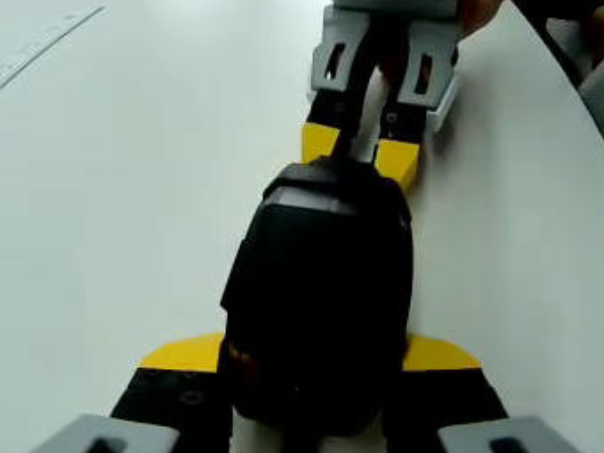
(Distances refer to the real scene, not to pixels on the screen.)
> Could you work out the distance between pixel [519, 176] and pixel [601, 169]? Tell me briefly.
Around 0.091m, point to point.
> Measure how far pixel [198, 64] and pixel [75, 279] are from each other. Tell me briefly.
Roughly 0.201m in a straight line.
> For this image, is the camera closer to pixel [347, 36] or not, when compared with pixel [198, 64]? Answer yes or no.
yes
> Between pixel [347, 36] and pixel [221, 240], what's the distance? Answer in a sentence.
The distance is about 0.136m.
